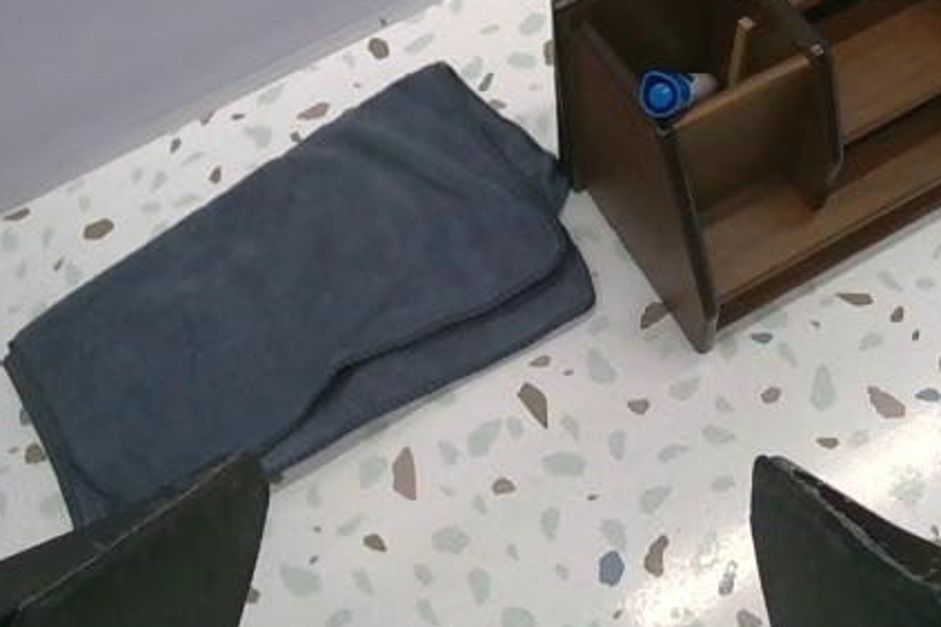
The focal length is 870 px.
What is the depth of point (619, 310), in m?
0.463
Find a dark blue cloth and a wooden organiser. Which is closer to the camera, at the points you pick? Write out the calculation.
Dark blue cloth: pixel (392, 256), depth ≈ 47.4 cm
Wooden organiser: pixel (862, 56), depth ≈ 41.0 cm
Depths: 41.0 < 47.4
Closer: wooden organiser
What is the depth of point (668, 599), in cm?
39.5
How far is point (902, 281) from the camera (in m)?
0.454
